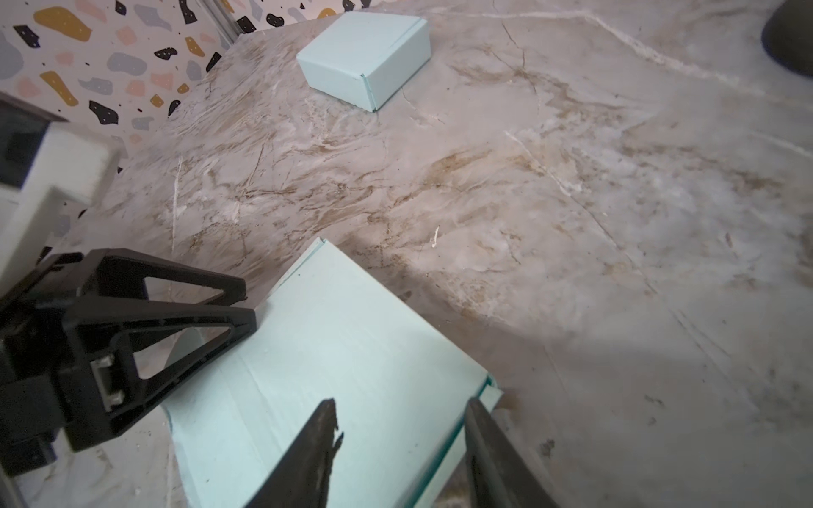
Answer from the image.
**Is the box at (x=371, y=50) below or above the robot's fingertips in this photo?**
above

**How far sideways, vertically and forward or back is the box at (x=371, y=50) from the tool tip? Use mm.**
left by 28 / up by 132 / forward by 329

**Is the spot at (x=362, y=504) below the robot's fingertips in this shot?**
yes

